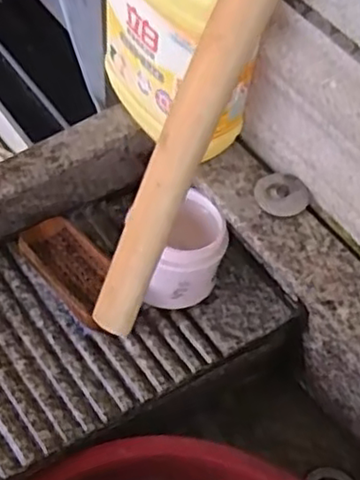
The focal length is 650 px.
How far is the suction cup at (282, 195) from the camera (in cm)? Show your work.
Opposite edges: (253, 195), (311, 195)
Actual size: about 5.0 cm
Size in pixels = 311 - 253 = 58 px
Distance from the camera = focal length * actual size / size in pixels = 650 * 5.0 / 58 = 56.0 cm
